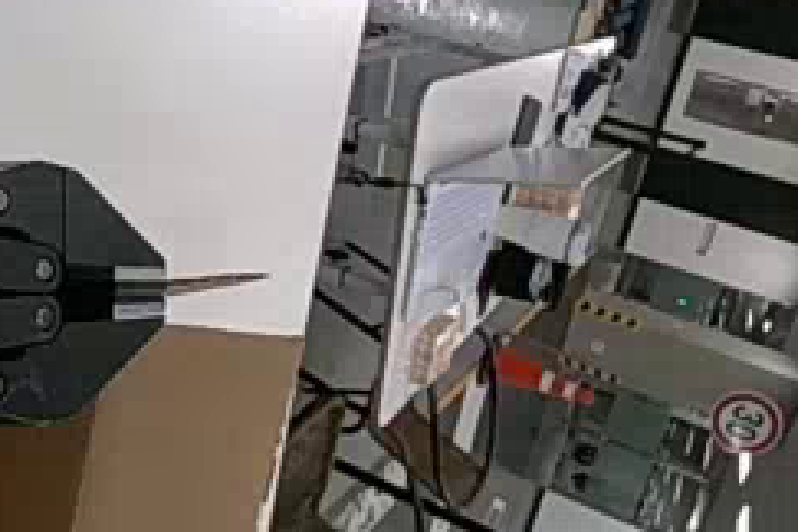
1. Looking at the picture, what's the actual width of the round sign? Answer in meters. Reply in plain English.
From the image, the width of the round sign is estimated at 0.43 m.
